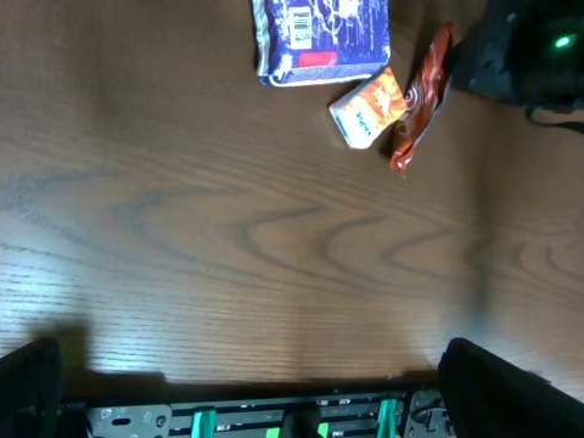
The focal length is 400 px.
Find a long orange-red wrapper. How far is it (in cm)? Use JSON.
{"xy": [424, 96], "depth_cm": 42.8}
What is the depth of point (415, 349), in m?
0.522
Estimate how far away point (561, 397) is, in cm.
6.5
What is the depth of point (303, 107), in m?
0.410
